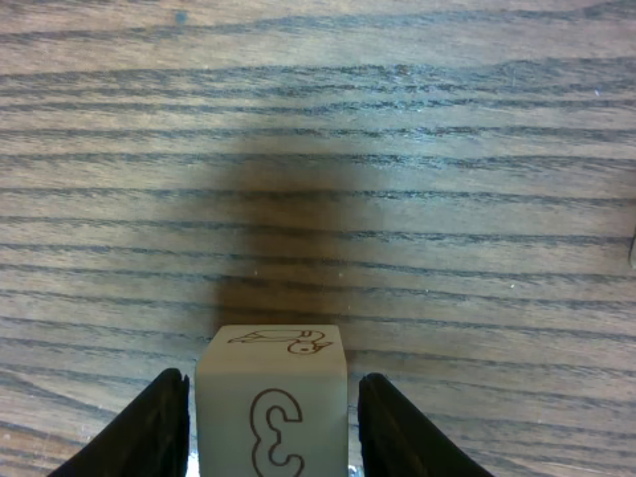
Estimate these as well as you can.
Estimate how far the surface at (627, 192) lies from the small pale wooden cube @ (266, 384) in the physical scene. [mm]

100 millimeters

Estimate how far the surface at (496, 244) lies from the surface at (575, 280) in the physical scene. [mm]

22 millimeters

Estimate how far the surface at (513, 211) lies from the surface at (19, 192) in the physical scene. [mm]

129 millimeters

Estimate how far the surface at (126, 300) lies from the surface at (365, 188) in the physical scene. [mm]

70 millimeters

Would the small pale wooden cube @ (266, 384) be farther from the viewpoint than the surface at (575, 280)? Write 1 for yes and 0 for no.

0

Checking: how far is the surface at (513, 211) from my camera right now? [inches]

4.4 inches

